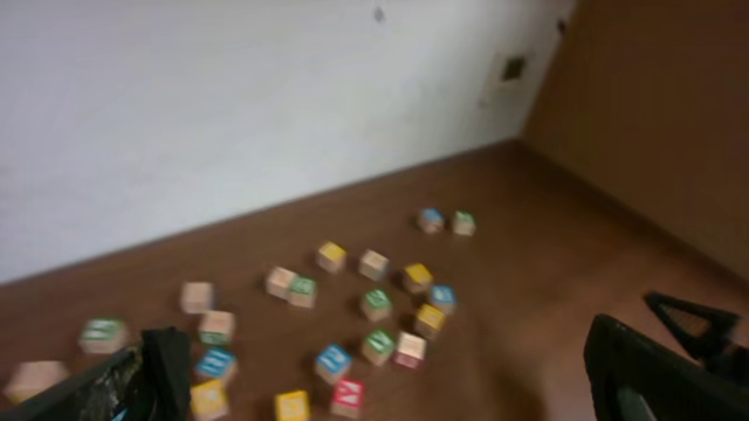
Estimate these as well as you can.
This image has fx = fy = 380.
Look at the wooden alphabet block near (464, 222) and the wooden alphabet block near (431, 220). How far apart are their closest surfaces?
2.2 cm.
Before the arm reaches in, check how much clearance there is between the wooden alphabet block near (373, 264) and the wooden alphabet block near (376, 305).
1.4 cm.
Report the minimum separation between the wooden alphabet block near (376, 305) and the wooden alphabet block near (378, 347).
3.7 cm.
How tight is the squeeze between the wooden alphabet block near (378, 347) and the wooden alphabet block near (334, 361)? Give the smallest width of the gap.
3.1 cm.
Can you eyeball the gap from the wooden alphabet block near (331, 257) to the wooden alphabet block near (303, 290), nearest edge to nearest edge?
3.9 cm.
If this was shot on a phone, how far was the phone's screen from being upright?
39 degrees.
